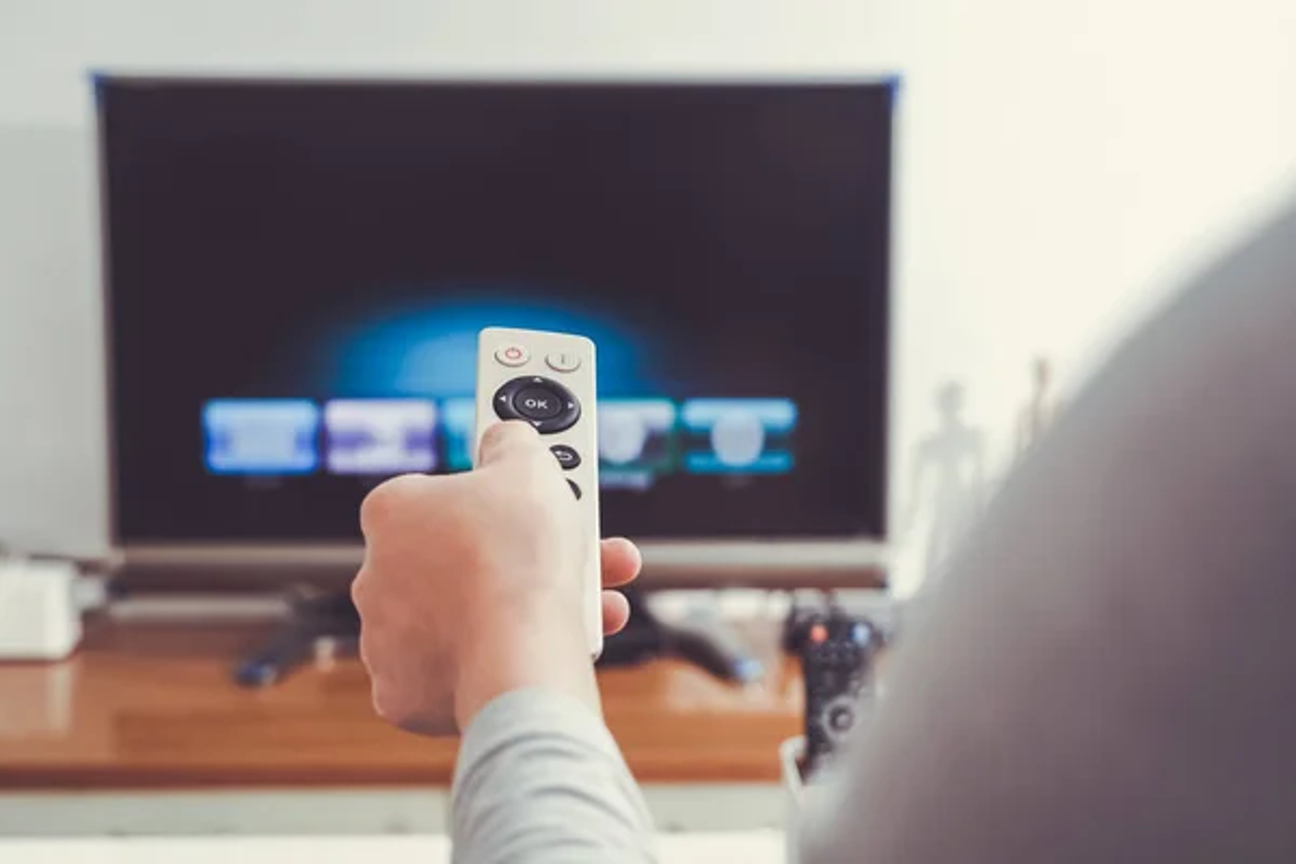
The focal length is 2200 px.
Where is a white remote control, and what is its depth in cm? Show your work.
Position in the image: (556, 413)
Edge pixels: (517, 331), (599, 651)
Apparent span = sqrt((599 - 517)^2 + (651 - 331)^2) = 330 px
Real span: about 10.5 cm
Depth = focal length * real span / apparent span = 2200 * 10.5 / 330 = 70.0 cm
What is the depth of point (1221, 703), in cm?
41.2
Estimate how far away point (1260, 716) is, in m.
0.41
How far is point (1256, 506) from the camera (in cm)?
40.8
